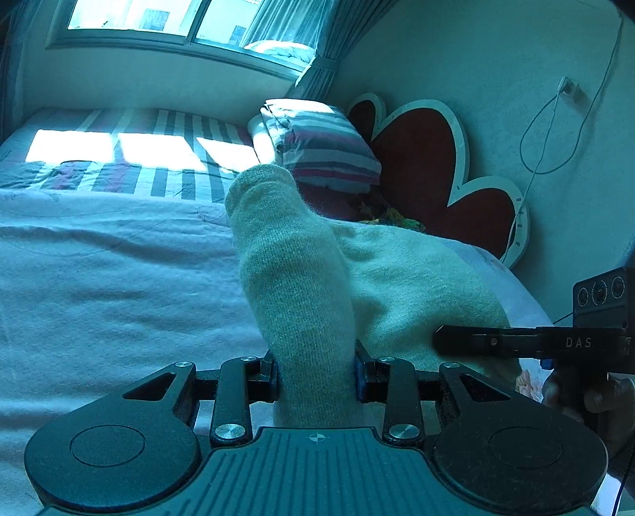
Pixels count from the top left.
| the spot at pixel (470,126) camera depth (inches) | 45.1 |
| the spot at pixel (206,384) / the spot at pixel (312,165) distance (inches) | 47.0 |
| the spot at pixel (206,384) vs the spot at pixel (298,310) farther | spot at pixel (298,310) |
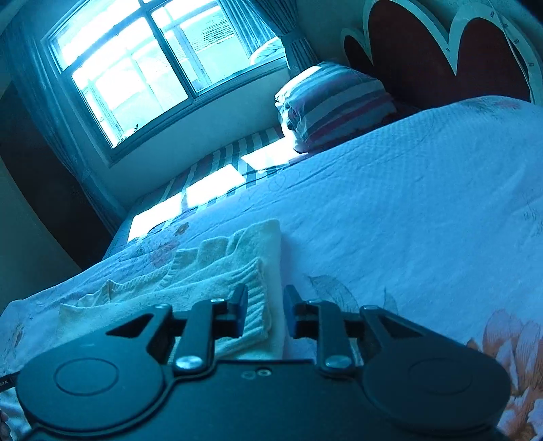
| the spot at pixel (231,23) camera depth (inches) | 81.7 |
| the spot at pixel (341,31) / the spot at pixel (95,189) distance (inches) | 84.3 |
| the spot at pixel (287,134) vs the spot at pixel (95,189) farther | spot at pixel (95,189) |
